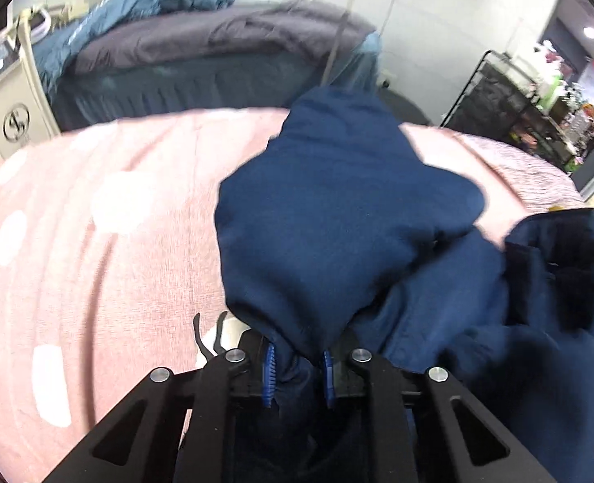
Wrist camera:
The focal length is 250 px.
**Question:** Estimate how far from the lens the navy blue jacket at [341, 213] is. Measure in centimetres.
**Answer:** The navy blue jacket at [341, 213] sits about 12.7cm away.

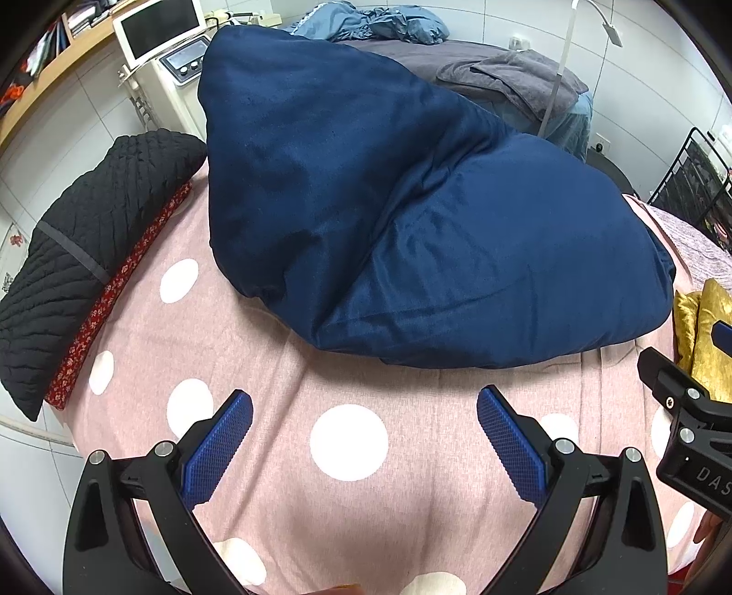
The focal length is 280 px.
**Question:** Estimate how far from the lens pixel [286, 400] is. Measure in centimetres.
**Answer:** Pixel [286, 400] sits about 24.3cm away.

